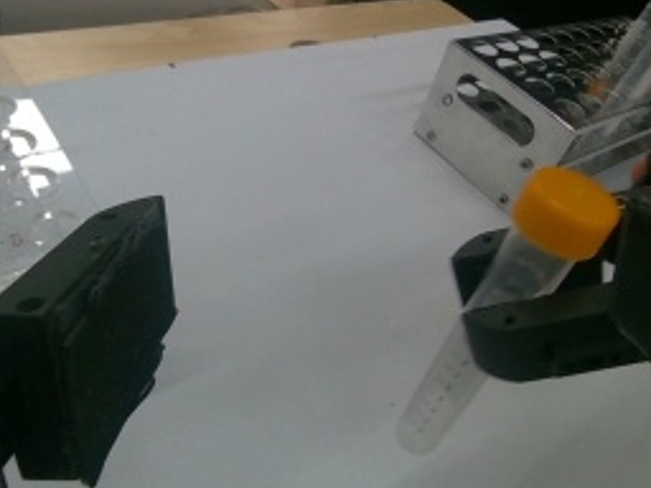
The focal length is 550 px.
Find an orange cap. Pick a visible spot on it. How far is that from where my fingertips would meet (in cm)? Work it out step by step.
Where the fingertips would meet: at (384, 228), depth ≈ 11.2 cm
Orange cap: at (565, 212), depth ≈ 11.5 cm
Forward = object depth - fingertip depth = 11.5 - 11.2 = 0.3 cm
Right of the fingertips ≈ 3.8 cm
Down from the fingertips ≈ -0.3 cm
Total distance = sqrt(forward^2 + right^2 + down^2) = sqrt(0.3^2 + 3.8^2 + (-0.3)^2) = 3.8 cm
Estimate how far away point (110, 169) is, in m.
0.306
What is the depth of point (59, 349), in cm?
6.3
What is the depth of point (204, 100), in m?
0.375
